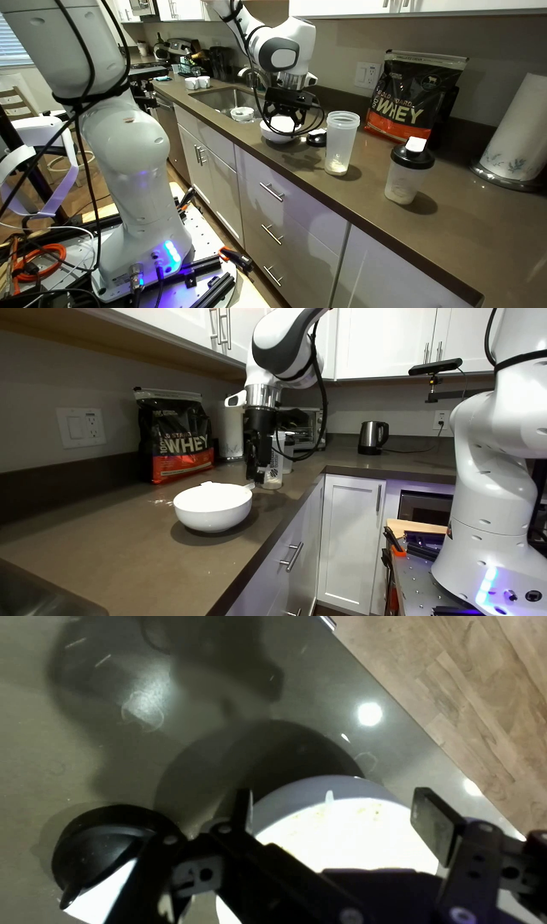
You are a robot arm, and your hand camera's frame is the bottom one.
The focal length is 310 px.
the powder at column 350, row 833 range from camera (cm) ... 21.6
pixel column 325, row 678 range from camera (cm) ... 21.6
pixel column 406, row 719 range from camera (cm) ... 24.4
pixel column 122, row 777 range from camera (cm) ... 22.4
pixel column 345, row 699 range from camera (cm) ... 22.6
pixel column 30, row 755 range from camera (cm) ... 20.4
